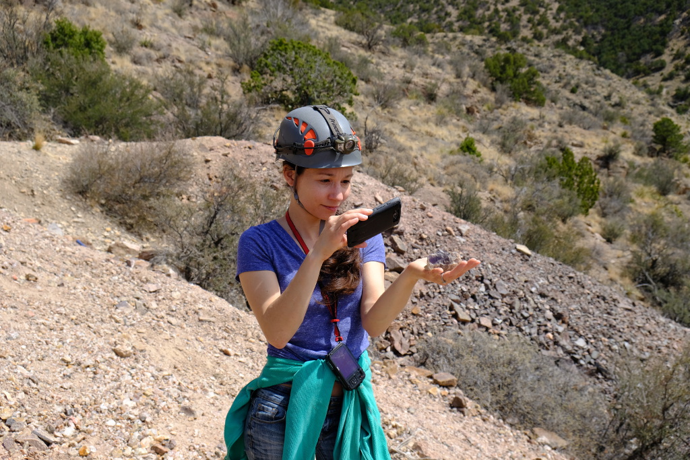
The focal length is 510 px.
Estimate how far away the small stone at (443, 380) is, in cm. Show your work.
Endpoints: (432, 379), (457, 379)
Physical span ≈ 23.3 cm
Apparent span = 457 − 432 = 25 px
Distance from the camera = focal length × physical span ÷ apparent span = 510 × 23.3 ÷ 25 = 475.3 cm
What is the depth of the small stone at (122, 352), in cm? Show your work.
Endpoints: (113, 348), (132, 355)
Physical span ≈ 13.4 cm
Apparent span = √((132 − 113)² + (355 − 348)²) = 20 px
Distance from the camera = focal length × physical span ÷ apparent span = 510 × 13.4 ÷ 20 = 341.7 cm
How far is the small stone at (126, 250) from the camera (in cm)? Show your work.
Endpoints: (109, 245), (139, 253)
Physical span ≈ 31.7 cm
Apparent span = √((139 − 109)² + (253 − 245)²) = 31 px
Distance from the camera = focal length × physical span ÷ apparent span = 510 × 31.7 ÷ 31 = 521.5 cm
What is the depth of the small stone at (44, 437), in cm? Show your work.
Endpoints: (35, 429), (54, 443)
Physical span ≈ 11.9 cm
Apparent span = √((54 − 35)² + (443 − 429)²) = 24 px
Distance from the camera = focal length × physical span ÷ apparent span = 510 × 11.9 ÷ 24 = 252.9 cm
